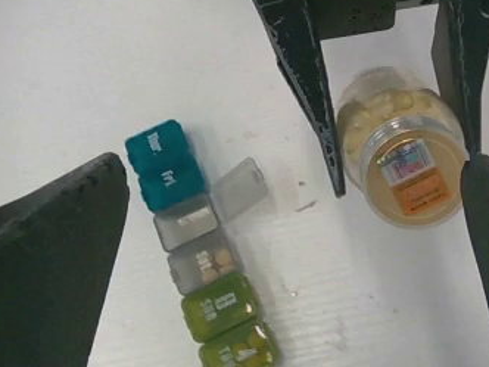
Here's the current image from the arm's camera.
From the image, estimate how long the pill box at (226, 302) really is. A rough figure will do.
Around 4 cm.

What width must the gripper clear to close on the pill box at (226, 302)? A rough figure will do.
Around 3 cm.

